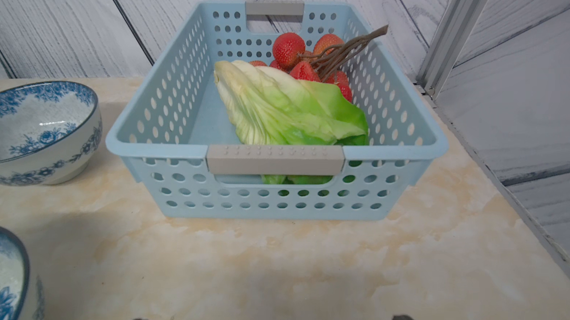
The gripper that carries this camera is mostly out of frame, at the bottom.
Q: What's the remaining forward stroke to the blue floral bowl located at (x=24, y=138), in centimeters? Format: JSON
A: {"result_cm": 17.9}
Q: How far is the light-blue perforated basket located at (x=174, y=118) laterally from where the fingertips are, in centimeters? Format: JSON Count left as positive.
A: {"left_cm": 8.8}
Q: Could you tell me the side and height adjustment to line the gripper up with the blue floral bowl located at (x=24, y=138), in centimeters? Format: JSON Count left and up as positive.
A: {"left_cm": 25.3, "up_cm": 1.1}
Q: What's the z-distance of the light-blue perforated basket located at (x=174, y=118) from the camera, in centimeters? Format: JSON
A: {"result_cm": 22.6}
